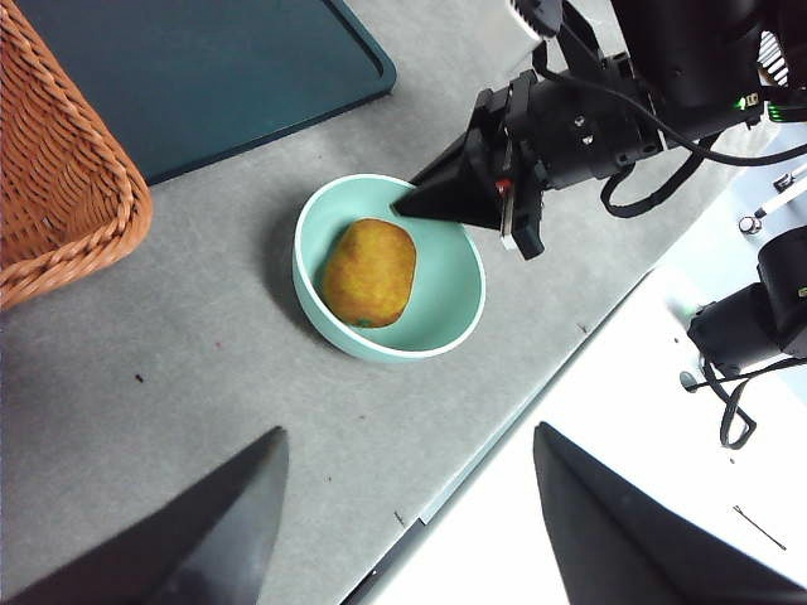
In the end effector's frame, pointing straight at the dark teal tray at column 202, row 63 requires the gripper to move up.
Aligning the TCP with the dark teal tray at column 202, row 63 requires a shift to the left.
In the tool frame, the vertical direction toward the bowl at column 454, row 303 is down.
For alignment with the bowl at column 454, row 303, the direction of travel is right.
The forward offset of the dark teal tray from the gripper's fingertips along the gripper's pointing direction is 322mm.
